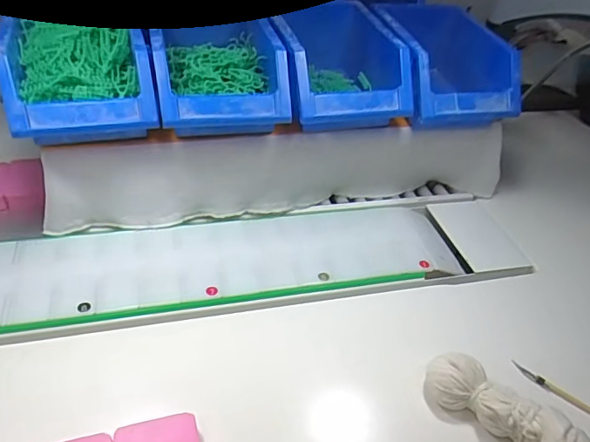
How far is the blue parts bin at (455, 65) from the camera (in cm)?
57.0
